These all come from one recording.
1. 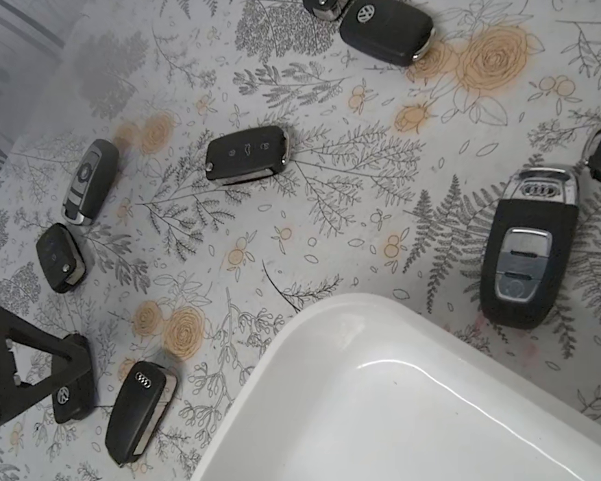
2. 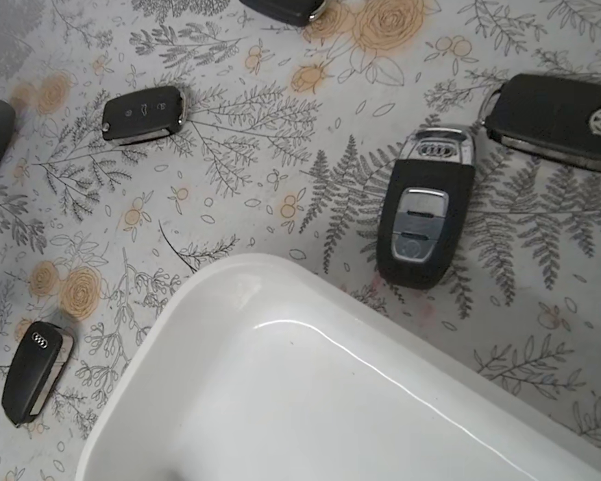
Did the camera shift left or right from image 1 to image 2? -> right
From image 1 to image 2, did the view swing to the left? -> no
